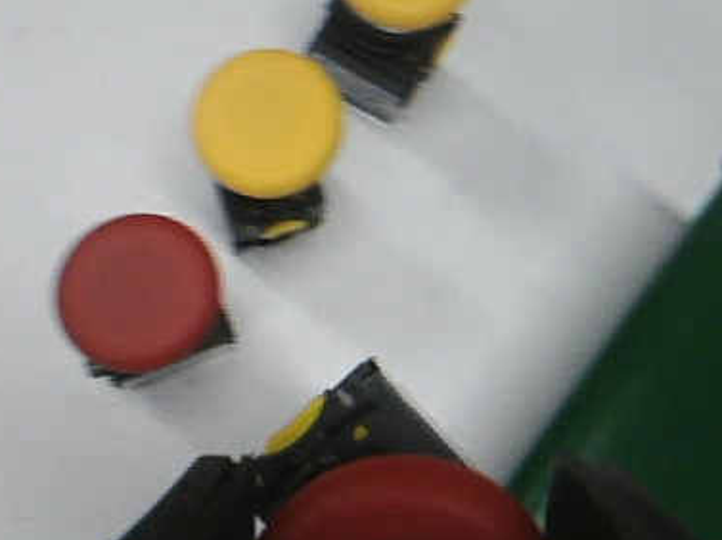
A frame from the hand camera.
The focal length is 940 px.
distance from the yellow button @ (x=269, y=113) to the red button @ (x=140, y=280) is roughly five centimetres
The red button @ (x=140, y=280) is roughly four centimetres across.
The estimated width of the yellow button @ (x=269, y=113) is four centimetres.
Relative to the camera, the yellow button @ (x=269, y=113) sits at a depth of twenty-three centimetres.
